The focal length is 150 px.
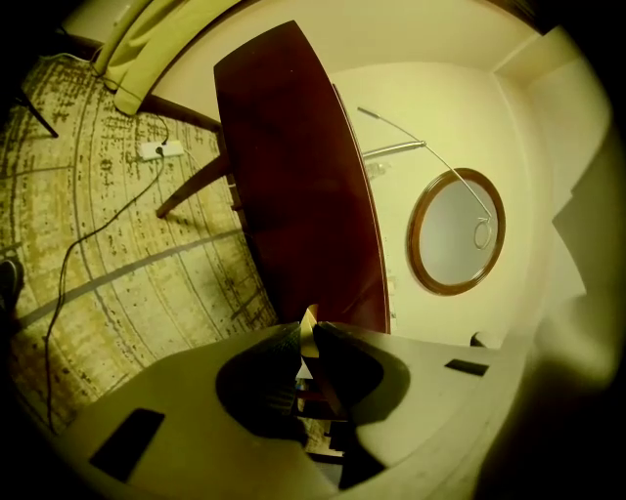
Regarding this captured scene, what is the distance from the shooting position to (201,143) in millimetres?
687

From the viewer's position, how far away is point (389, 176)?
2.265 feet

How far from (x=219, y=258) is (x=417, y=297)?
1.245 m

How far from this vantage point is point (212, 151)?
783 mm

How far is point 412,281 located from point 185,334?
1.237 metres

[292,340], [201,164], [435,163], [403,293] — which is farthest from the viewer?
[403,293]

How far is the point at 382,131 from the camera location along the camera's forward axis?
0.625 m

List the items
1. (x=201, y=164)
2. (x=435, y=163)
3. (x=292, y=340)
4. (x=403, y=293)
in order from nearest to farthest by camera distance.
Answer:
(x=292, y=340)
(x=435, y=163)
(x=201, y=164)
(x=403, y=293)

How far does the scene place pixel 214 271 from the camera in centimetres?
70.4

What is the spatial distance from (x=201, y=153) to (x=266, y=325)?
48.46 inches

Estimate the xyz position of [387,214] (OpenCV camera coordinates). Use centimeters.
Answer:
(43.8, -18.5, 74.8)

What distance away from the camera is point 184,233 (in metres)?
0.578

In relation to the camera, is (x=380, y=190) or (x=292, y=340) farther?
(x=380, y=190)

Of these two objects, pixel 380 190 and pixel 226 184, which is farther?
pixel 226 184

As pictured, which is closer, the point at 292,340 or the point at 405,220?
the point at 292,340

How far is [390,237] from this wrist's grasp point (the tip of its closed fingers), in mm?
818

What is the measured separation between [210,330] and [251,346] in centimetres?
76.9

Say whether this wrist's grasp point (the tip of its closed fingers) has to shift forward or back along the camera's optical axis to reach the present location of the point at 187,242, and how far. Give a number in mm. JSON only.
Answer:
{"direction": "forward", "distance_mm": 476}

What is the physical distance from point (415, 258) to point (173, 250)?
4.058 ft

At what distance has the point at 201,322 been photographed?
0.563 meters

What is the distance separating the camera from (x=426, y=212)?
0.682 m

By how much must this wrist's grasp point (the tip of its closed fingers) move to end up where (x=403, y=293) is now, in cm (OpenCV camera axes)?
(60.9, 24.3, 73.2)

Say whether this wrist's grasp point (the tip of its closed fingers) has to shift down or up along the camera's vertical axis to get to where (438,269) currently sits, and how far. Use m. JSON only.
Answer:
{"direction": "down", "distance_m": 0.079}

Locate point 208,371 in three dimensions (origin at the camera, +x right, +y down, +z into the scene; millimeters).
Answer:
(-41, 52, 44)

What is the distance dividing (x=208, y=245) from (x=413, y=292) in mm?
1251

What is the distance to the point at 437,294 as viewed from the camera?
31.03 inches

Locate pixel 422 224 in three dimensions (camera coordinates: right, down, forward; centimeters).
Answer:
(63.4, -13.2, 70.3)
